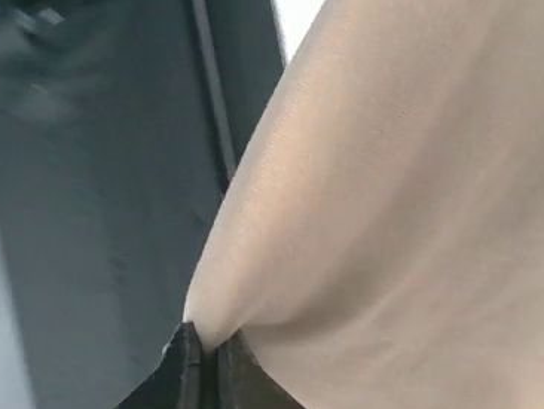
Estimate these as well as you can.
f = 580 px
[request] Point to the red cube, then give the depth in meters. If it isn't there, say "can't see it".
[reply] can't see it
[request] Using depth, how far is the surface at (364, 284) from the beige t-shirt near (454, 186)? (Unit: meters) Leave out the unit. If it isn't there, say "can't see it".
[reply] 0.043
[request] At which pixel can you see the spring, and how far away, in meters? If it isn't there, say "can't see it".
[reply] can't see it
